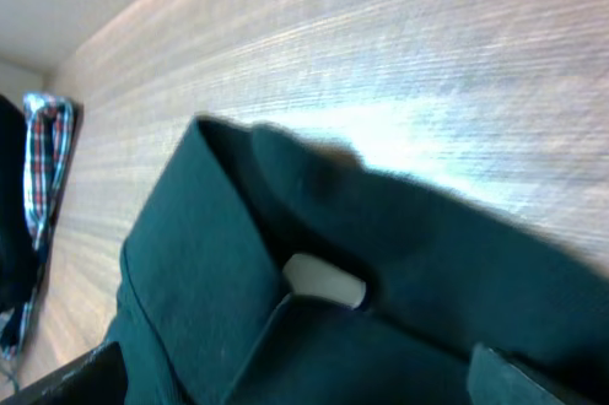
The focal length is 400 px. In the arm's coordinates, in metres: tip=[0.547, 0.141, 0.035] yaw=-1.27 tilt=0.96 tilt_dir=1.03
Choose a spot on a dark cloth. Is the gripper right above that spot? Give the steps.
Dark cloth: pixel (258, 363)
Going straight down, the gripper lands at: (385, 353)
Gap right in the image ≈ -0.035 m
Gap up in the image ≈ -0.004 m
Image right, in the arm's axes = (cos(yaw), sin(yaw)) = (cos(-1.27), sin(-1.27)) = (0.296, -0.955)
Image up, in the arm's axes = (-sin(yaw), cos(yaw)) = (0.955, 0.296)
Move = gap right × image right + gap up × image up = -0.035 × (0.296, -0.955) + (-0.004) × (0.955, 0.296) = (-0.014, 0.032) m
Target = tip + move = (0.547, 0.141) + (-0.014, 0.032) = (0.533, 0.173) m
Length of the move = √((-0.014)² + 0.032²) = 0.035 m
Lined up (within 0.02 m)? 0.035 ≥ 0.02, so no
